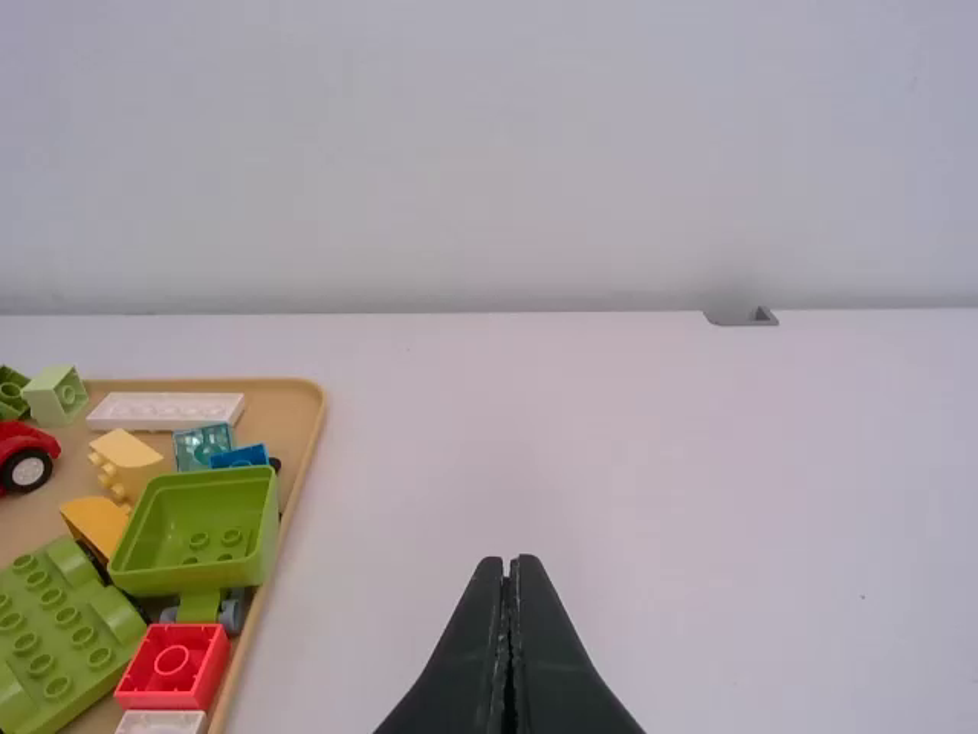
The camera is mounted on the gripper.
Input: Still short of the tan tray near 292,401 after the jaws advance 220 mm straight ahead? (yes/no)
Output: yes
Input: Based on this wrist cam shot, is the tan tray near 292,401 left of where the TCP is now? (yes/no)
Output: yes
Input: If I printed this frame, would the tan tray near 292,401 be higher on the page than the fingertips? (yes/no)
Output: yes
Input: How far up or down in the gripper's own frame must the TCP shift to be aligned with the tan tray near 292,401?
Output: down by 140 mm
